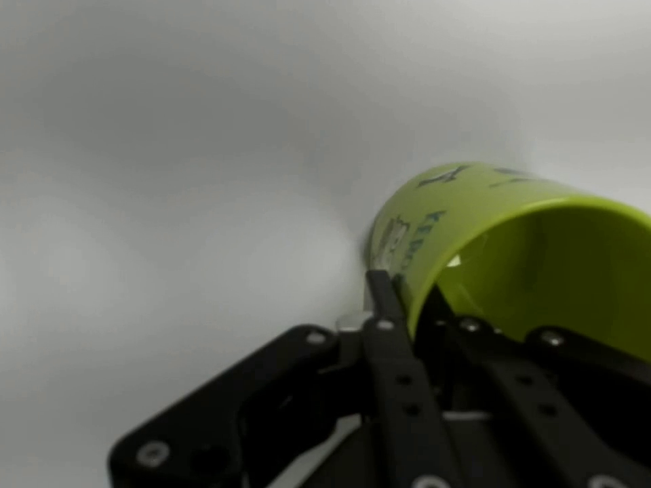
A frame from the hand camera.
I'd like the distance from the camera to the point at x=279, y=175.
About 0.217 m
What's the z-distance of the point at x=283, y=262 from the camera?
About 0.230 m
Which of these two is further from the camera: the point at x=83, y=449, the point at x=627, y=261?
The point at x=83, y=449
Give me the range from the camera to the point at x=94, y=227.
About 0.225 m
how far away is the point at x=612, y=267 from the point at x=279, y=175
About 0.130 m
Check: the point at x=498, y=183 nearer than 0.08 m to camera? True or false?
False
